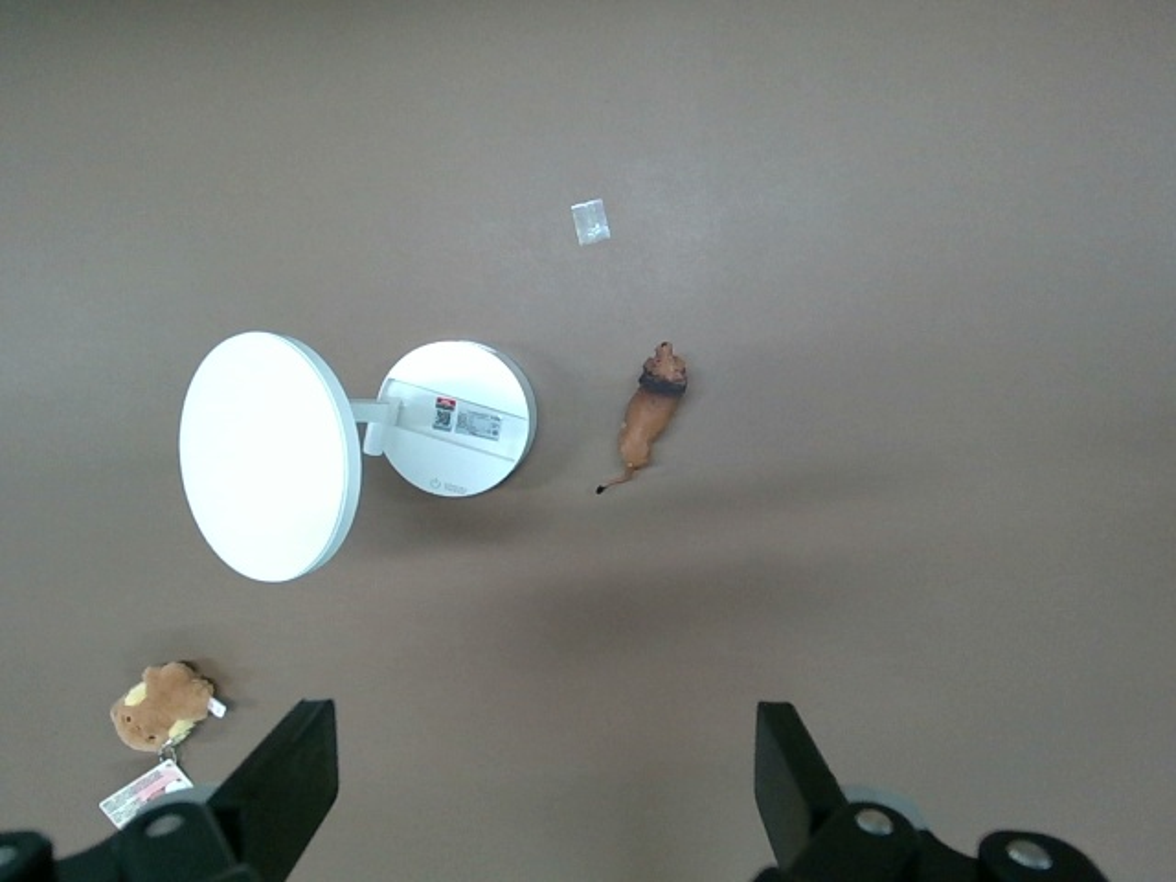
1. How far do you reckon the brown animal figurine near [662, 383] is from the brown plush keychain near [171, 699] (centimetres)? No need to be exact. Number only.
49
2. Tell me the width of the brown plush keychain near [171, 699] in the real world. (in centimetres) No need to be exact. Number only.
8
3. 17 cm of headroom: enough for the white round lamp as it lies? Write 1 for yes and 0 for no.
0
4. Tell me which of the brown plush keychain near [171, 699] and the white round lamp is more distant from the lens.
brown plush keychain
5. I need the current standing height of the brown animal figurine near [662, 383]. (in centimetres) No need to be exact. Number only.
7
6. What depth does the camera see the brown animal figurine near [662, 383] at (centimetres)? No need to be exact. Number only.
49
